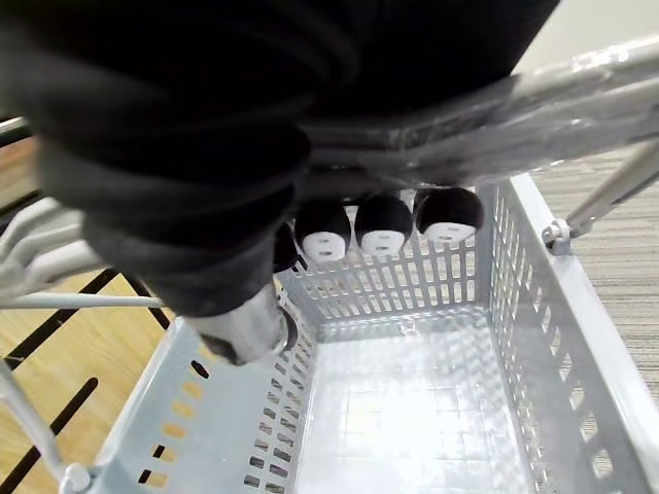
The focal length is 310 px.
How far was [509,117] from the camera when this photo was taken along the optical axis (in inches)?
2.67

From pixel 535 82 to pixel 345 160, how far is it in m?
0.044

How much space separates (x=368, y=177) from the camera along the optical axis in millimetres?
90

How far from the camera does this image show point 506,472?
25.7 centimetres

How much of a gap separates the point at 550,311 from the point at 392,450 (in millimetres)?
217

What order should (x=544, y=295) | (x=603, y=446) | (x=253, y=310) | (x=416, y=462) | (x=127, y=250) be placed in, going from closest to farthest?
(x=127, y=250) < (x=253, y=310) < (x=603, y=446) < (x=544, y=295) < (x=416, y=462)

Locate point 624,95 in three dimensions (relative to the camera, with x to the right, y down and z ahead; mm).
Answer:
(60, -33, 60)

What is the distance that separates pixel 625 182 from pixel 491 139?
0.222 ft

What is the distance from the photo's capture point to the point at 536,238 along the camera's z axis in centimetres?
16.6

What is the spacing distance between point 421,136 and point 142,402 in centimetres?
21.6

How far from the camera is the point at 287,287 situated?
36.3cm

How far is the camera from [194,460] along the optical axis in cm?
21.5

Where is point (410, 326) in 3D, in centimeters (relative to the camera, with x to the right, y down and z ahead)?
(10.7, 8.2, 37.4)

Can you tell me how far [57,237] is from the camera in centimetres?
10.0

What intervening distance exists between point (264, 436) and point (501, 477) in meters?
0.206

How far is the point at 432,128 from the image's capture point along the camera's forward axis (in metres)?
0.073

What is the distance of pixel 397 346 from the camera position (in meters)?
0.365

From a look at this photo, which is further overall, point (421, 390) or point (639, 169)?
point (421, 390)

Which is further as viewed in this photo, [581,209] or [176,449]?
[176,449]

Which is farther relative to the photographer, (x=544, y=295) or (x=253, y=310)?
(x=544, y=295)

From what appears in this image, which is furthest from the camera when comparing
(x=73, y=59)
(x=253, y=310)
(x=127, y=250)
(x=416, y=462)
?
(x=416, y=462)

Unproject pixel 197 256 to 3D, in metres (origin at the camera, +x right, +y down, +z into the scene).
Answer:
(-0.025, 0.000, 0.062)

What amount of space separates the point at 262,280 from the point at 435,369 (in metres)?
0.312
